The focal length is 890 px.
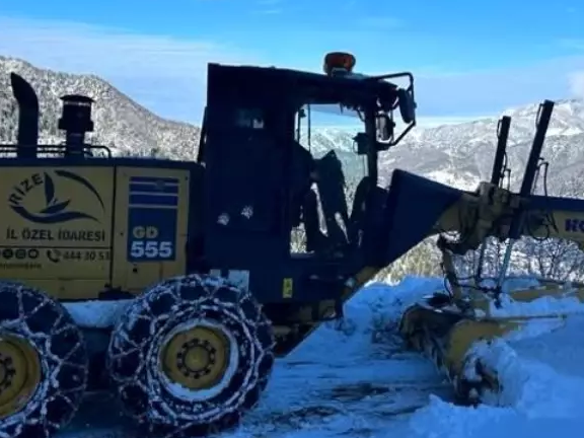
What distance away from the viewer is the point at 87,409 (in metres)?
7.96

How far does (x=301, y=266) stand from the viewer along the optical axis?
7957 mm

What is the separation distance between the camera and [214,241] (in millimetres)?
7720

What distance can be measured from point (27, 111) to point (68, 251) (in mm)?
1672

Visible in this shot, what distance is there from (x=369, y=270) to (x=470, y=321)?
1043 millimetres

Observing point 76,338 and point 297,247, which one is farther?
point 297,247

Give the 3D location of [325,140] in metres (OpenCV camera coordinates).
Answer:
(0.31, -0.72, 8.12)

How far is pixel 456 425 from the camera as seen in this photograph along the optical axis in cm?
592

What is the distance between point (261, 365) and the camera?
23.1 feet

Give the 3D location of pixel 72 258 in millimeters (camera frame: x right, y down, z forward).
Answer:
(-1756, 312, 7453)

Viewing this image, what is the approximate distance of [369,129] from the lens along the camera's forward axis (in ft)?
26.9

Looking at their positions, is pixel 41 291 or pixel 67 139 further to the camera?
pixel 67 139

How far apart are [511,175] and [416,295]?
424 centimetres

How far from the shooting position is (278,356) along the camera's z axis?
8.59m

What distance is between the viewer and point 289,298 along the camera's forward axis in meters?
7.94

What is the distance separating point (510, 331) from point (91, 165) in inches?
149

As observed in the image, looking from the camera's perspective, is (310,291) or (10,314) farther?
(310,291)

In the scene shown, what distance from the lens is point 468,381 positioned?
7.22 meters

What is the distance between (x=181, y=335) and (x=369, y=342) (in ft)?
13.6

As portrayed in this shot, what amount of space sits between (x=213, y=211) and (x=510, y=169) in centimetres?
280

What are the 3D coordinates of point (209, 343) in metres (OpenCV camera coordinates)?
(-0.63, 0.96, 7.02)
